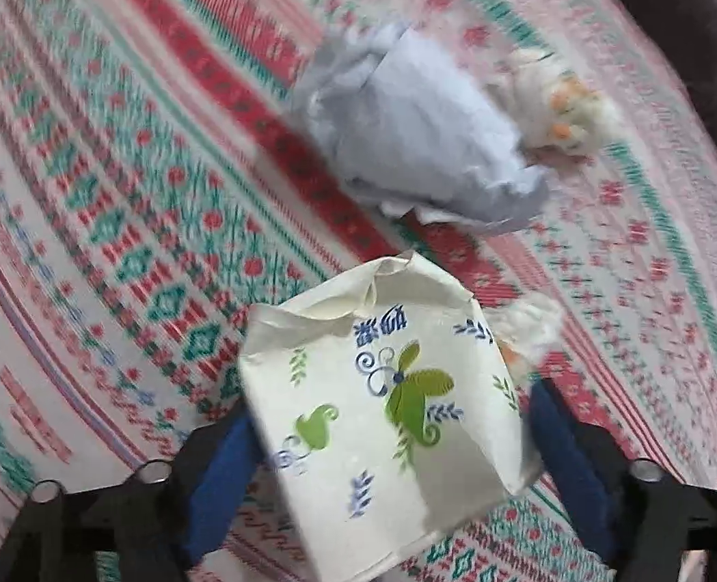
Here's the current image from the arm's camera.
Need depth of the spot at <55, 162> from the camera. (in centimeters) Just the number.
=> 12.3
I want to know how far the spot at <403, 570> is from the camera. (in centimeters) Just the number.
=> 14.6
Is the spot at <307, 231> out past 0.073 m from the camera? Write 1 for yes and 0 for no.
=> 1
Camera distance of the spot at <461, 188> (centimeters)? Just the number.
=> 13.0
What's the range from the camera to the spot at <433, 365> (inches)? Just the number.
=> 4.2
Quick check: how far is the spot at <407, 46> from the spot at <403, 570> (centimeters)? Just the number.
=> 19.5
